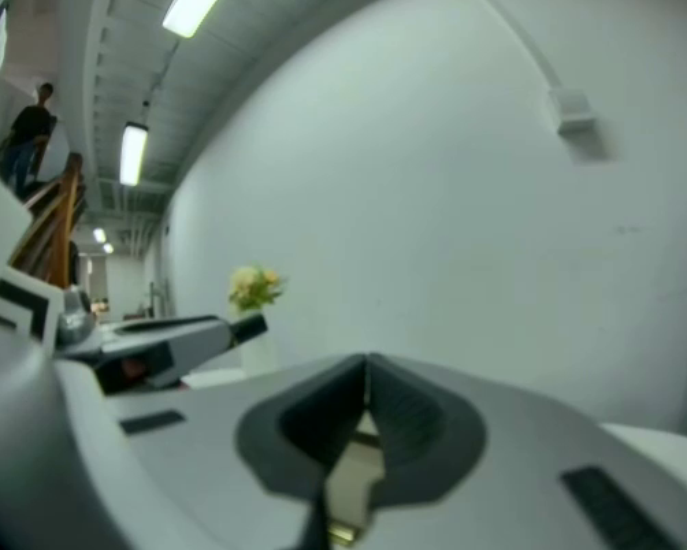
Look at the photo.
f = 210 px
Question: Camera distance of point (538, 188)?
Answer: 0.281 metres

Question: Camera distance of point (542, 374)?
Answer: 0.296 metres

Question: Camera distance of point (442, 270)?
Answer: 0.422 metres

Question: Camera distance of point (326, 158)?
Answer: 0.607 metres

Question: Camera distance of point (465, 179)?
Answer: 0.370 metres

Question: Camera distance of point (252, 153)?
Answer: 0.906 metres

